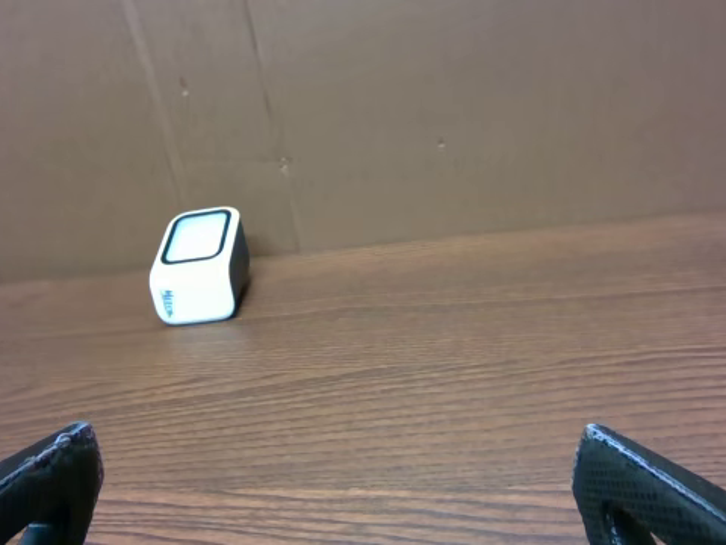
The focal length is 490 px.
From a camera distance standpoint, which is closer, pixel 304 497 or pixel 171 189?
pixel 304 497

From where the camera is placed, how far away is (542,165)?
586mm

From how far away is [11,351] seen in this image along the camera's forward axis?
52.8 centimetres

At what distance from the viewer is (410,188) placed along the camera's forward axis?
613 mm

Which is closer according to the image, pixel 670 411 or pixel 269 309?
pixel 670 411

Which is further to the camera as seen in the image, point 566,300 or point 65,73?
point 65,73

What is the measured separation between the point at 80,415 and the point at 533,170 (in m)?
0.54

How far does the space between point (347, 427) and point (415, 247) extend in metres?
0.31

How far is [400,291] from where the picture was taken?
52.5cm

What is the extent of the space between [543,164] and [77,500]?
0.59 m

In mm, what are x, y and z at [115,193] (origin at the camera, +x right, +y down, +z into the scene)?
(-342, -110, 656)

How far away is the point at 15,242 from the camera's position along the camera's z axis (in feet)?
2.34

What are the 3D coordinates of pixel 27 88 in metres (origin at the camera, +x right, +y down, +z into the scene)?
(-0.432, -0.237, 0.602)

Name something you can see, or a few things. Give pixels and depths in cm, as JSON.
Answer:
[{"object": "scanner", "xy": [200, 267], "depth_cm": 50.8}]

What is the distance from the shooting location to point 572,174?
58.7 cm

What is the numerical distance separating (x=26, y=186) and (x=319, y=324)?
1.655 ft

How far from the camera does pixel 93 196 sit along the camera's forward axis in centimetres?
66.2

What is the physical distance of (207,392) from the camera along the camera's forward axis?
16.31 inches
